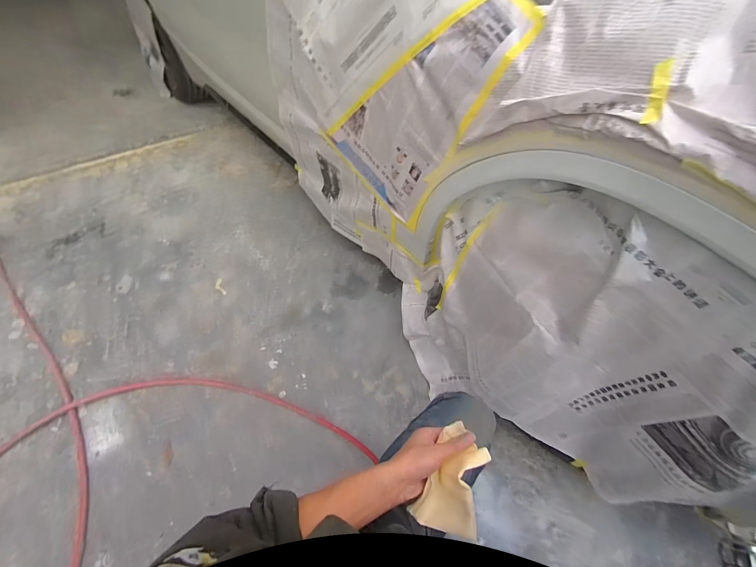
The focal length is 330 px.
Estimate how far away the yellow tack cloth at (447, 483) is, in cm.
45.7
